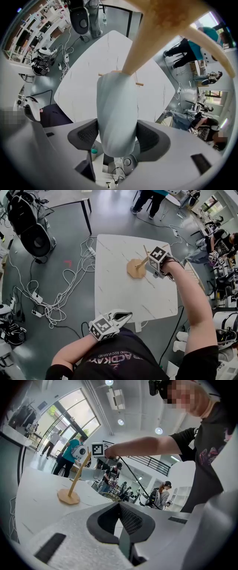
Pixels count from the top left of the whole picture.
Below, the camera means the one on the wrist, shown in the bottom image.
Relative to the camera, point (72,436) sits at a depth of nine feet.
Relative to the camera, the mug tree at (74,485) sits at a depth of one foot.
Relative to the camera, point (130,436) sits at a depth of fourteen feet.
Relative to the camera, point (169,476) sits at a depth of nine feet.
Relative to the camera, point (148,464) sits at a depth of twelve feet.
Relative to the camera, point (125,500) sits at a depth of nine feet.
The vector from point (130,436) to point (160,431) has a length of eight feet.
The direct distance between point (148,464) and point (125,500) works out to nine feet.
